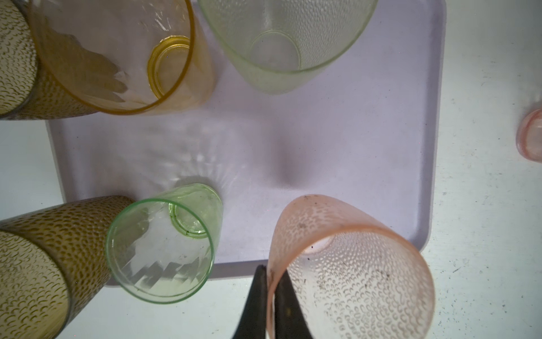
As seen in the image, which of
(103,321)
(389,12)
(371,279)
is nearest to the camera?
(371,279)

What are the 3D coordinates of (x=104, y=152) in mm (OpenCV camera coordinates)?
(-168, -11, 193)

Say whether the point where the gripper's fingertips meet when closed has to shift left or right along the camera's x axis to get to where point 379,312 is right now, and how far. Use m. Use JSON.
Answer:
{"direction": "right", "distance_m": 0.059}

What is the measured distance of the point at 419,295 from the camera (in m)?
0.09

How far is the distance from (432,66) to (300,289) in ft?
0.75

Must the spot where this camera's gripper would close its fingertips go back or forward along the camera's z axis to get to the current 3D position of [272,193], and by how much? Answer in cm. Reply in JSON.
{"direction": "forward", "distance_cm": 11.1}

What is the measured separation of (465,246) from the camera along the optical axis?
227 millimetres

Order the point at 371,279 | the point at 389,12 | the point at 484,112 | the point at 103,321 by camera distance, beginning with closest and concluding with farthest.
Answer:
the point at 371,279
the point at 389,12
the point at 484,112
the point at 103,321

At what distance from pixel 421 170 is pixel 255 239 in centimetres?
19.5

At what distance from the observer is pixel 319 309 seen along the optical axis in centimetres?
11.7

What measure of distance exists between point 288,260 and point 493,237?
0.988 feet

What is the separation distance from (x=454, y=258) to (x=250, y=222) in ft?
0.81

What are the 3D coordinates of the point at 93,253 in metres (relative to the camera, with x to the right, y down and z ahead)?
(-0.122, 0.058, 0.132)

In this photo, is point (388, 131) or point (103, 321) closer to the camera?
point (388, 131)

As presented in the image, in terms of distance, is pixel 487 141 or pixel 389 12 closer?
pixel 389 12

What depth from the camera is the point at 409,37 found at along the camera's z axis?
186 mm

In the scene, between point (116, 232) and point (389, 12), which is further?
point (389, 12)

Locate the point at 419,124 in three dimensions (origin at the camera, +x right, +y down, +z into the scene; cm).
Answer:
(15.6, -3.9, 19.9)

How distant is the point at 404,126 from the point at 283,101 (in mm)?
129

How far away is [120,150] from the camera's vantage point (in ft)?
0.63

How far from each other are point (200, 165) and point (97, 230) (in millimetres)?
92

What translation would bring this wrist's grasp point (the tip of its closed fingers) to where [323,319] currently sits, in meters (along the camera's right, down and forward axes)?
(0.032, 0.033, 0.017)

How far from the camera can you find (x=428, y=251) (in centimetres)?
22.6

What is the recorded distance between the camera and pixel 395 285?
0.326 ft

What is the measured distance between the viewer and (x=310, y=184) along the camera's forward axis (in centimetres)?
20.5

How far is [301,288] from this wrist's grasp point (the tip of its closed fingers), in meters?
0.05

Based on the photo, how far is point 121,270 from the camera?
139 mm
